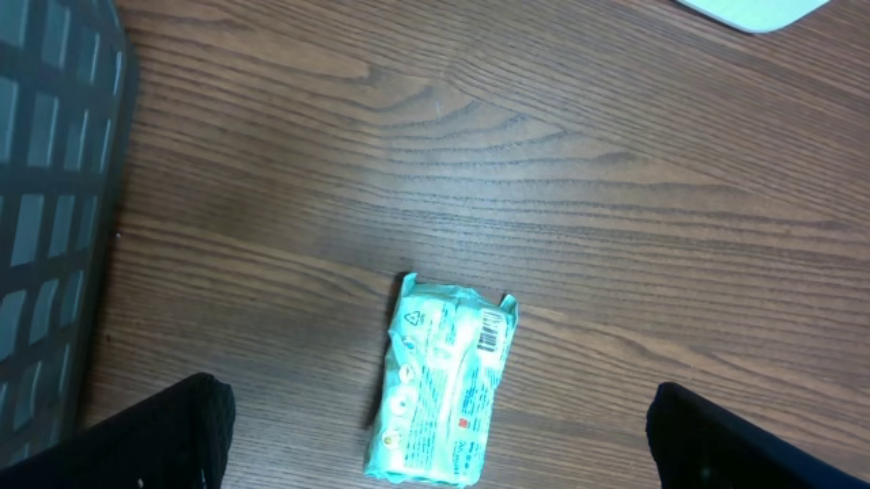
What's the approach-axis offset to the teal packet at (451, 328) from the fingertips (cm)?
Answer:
14.8
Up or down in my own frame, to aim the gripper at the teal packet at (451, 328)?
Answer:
down
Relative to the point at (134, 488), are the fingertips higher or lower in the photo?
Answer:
higher
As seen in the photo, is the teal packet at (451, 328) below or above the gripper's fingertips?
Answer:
above
